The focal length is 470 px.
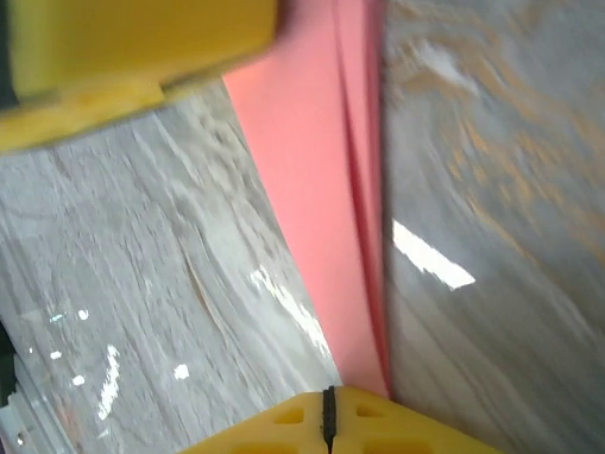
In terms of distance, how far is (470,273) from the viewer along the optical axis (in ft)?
0.226

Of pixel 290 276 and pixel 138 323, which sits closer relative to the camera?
pixel 290 276

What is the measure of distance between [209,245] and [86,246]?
0.276 ft

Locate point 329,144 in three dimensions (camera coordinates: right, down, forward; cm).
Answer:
(0.5, -1.4, 8.2)

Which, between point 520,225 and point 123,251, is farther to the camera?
point 123,251

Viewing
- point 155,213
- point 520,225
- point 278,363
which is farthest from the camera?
point 155,213

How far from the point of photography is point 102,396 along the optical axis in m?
0.202

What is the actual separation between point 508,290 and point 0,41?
0.233 feet

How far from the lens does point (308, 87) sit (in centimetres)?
8.2

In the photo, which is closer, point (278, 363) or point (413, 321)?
point (413, 321)

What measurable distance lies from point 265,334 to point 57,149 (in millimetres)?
121

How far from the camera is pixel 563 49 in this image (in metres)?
0.055

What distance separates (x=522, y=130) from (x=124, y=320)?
0.149 m

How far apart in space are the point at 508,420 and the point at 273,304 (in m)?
0.053

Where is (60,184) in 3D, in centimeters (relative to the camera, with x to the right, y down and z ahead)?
(-9.4, -1.6, 18.4)

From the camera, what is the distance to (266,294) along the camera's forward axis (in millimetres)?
106

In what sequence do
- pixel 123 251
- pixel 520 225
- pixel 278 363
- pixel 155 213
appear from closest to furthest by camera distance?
pixel 520 225
pixel 278 363
pixel 155 213
pixel 123 251

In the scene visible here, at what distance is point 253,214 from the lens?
103mm

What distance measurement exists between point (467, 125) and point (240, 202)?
5.6 cm

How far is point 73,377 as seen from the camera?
22.8 centimetres

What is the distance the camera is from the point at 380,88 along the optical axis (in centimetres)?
7.4

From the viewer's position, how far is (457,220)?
69 mm

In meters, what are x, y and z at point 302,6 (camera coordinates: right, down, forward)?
(0.000, -0.037, 0.079)
